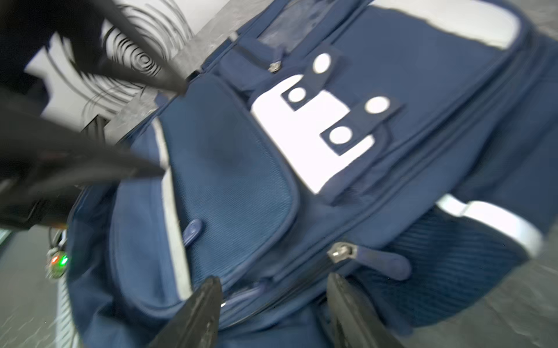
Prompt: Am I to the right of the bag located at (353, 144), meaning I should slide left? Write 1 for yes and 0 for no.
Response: 0

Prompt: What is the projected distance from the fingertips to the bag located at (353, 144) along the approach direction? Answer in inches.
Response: 2.8 in

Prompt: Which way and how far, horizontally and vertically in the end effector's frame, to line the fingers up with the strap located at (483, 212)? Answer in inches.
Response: 4.6 in to the right / 0.8 in up

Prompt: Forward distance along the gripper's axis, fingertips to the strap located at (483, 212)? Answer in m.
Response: 0.024 m

